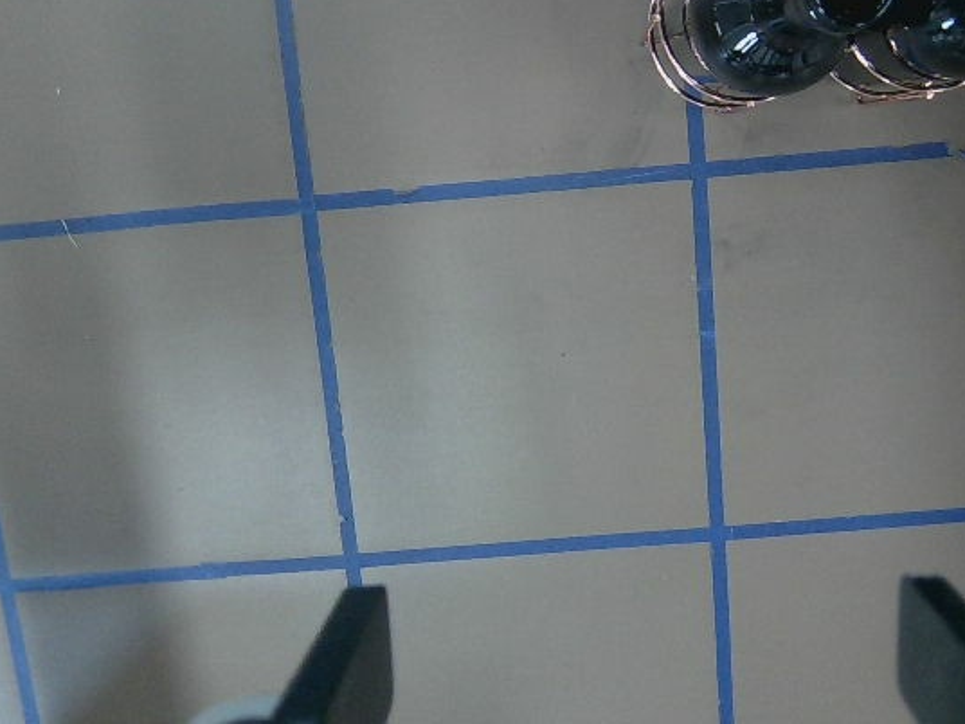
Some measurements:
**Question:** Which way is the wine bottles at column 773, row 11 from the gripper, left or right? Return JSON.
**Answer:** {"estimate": "right"}

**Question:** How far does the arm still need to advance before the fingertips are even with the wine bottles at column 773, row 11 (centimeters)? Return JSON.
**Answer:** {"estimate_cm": 17.7}

